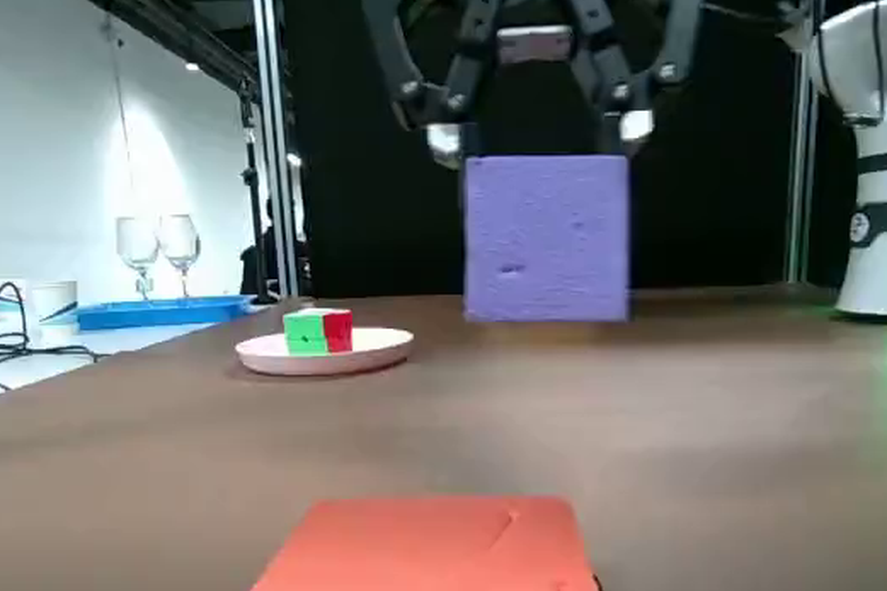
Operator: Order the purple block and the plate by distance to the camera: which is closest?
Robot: The purple block
